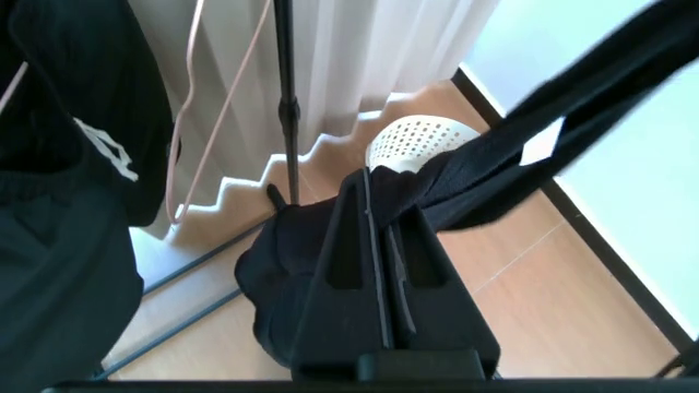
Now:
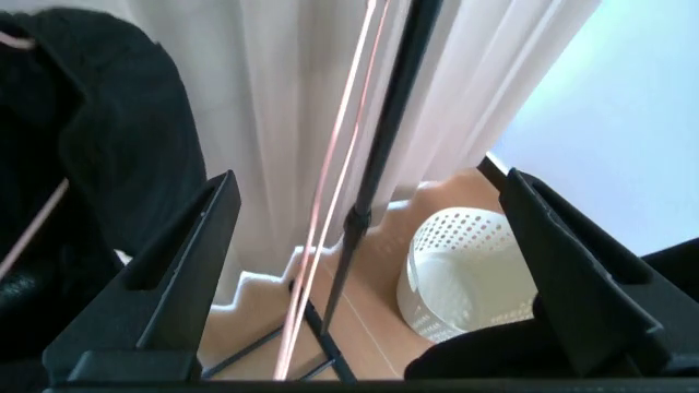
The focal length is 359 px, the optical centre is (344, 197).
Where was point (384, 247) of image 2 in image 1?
[356, 156]
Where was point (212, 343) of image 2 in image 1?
[200, 237]
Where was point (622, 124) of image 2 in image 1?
[581, 32]
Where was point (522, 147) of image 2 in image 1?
[492, 57]
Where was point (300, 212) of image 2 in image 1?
[270, 119]
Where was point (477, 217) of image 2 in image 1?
[438, 125]
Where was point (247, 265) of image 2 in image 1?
[227, 171]
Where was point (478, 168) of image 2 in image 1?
[454, 82]
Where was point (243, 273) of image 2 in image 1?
[224, 179]
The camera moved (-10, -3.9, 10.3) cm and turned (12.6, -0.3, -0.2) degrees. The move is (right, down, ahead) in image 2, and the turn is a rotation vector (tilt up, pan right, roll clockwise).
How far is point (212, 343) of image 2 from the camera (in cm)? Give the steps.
Match in image 1: (200, 237)
Lens distortion: small
With the camera's turn undone = (200, 237) rotated by (-12.6, 0.3, 0.2) degrees = (195, 320)
Parallax in y = 320 - 343 = -23 px
Pixels from centre = 320 - 197 = 123 px
Depth = (focal length * move down - pixels from centre * move ahead) / parallax = (359 * (-3.9) - 123 * 10.3) / (-23) = (-1400.1 - 1266.9) / (-23) = -2667 / (-23) = 116.0 cm
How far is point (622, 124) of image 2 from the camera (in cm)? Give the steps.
Match in image 1: (581, 32)
Lens distortion: small
With the camera's turn undone = (581, 32) rotated by (-12.6, 0.3, 0.2) degrees = (567, 121)
Parallax in x = 567 - 622 = -55 px
Pixels from centre = 567 - 344 = 223 px
Depth = (focal length * move right - pixels from centre * move ahead) / parallax = (359 * (-10) - 223 * 10.3) / (-55) = (-3590 - 2296.9) / (-55) = -5886.9 / (-55) = 107.0 cm
